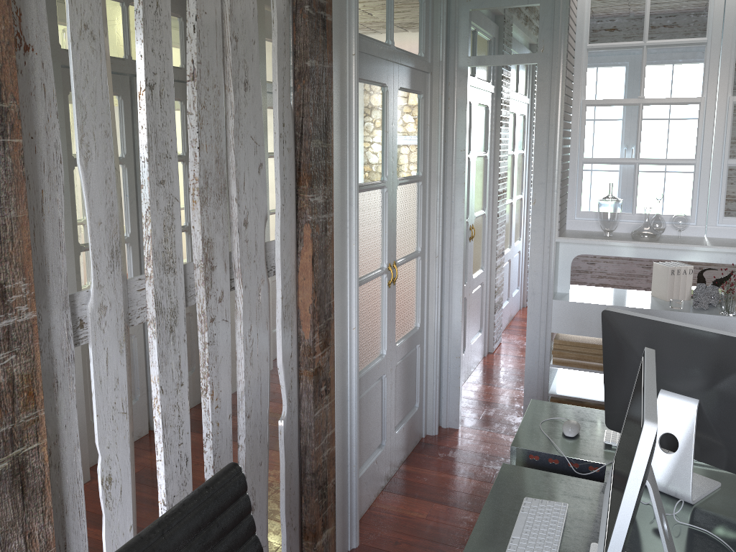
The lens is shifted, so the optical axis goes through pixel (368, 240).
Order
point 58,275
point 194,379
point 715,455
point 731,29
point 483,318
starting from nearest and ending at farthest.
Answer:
point 58,275 → point 715,455 → point 731,29 → point 194,379 → point 483,318

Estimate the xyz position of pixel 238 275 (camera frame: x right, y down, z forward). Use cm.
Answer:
(-39, 11, 192)

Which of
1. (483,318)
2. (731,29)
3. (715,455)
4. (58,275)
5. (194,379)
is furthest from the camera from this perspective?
(483,318)

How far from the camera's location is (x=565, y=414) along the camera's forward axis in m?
2.33

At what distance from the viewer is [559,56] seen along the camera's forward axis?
10.9ft

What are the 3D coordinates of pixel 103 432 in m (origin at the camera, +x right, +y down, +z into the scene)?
(-0.61, 0.44, 1.46)

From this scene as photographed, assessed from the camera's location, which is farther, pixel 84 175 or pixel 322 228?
pixel 322 228

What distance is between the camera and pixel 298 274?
7.45 feet

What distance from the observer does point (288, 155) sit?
2.14m

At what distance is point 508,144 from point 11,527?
16.4 feet

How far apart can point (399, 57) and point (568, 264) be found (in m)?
1.56

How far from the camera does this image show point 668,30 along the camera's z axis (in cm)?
343

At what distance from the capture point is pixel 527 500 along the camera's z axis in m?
1.76

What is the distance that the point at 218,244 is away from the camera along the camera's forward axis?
181 centimetres

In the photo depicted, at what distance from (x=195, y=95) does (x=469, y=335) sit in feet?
11.1

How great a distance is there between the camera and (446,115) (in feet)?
11.8

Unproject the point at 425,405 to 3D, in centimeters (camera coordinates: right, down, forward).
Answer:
(34, 96, 372)

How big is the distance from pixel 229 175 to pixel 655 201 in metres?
2.65

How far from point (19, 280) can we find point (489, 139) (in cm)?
407

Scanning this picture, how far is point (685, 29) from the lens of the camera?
134 inches

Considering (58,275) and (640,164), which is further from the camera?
(640,164)

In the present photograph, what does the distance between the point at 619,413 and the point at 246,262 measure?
1257 millimetres

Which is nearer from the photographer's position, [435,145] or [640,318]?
[640,318]
